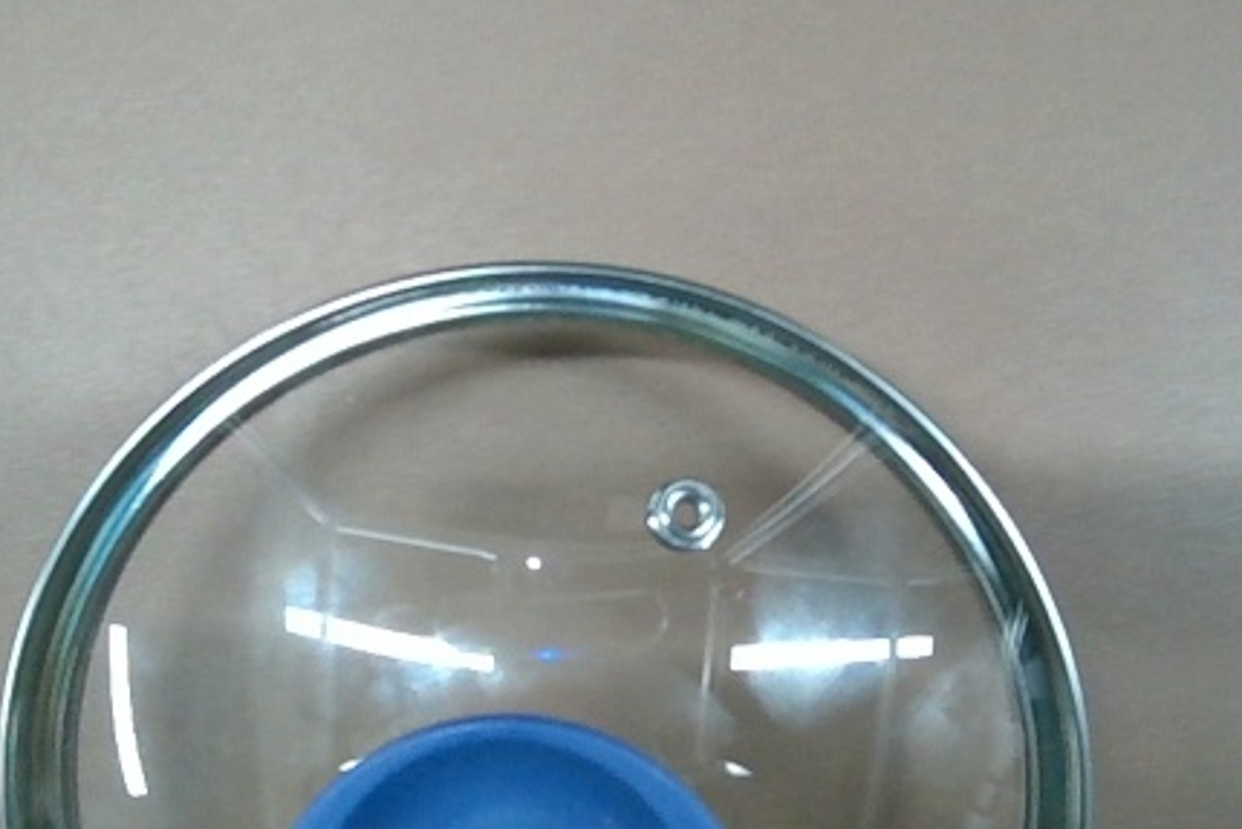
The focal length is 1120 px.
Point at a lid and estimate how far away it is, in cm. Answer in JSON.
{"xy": [608, 501], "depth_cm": 20.6}
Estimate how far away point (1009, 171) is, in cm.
20.0
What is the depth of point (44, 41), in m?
0.202
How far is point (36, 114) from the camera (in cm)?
20.3
